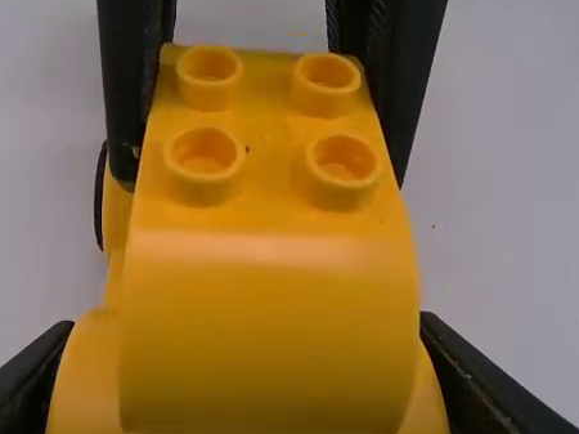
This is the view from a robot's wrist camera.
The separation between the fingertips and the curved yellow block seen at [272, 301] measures 4.4 centimetres.
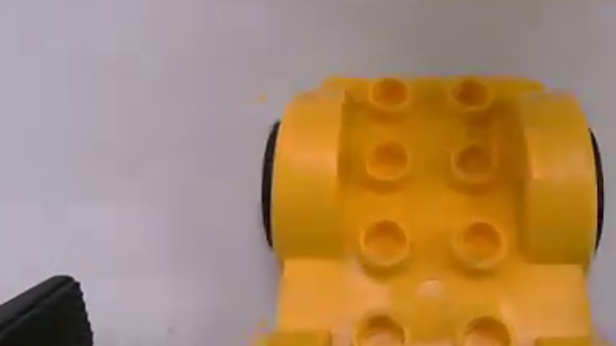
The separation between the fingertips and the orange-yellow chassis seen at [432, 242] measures 1.7 centimetres.
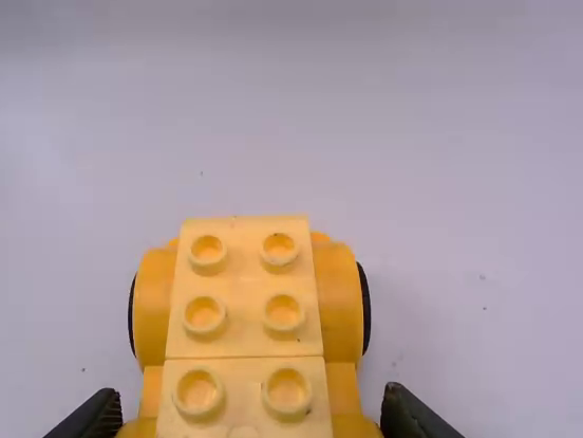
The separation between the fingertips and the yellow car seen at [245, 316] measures 2.7 centimetres.
